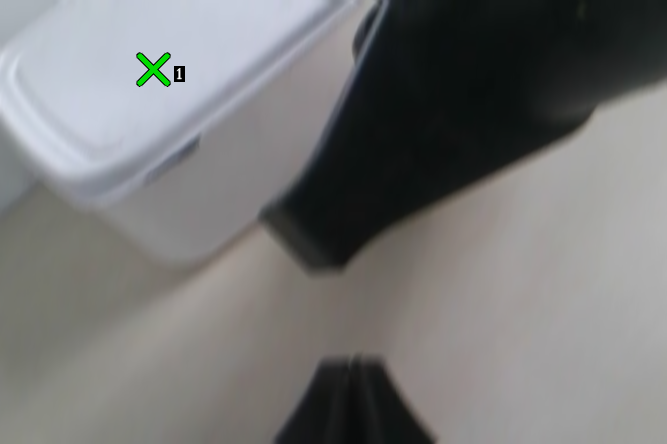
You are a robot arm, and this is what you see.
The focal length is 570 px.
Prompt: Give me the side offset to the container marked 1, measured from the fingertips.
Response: 7.0 cm to the left

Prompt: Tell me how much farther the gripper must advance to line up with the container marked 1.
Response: 11.3 cm

